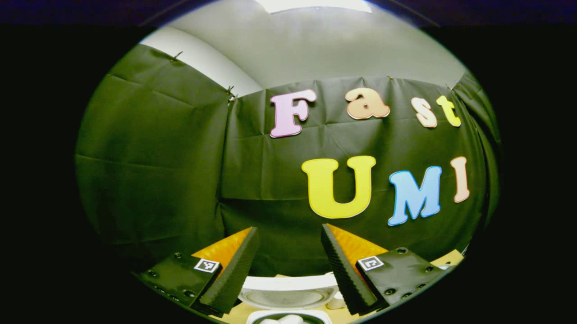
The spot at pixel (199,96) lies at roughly 71 cm from the camera.
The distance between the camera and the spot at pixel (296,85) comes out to 90 cm.
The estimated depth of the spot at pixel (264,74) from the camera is 215 cm.
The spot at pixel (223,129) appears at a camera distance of 92 cm.
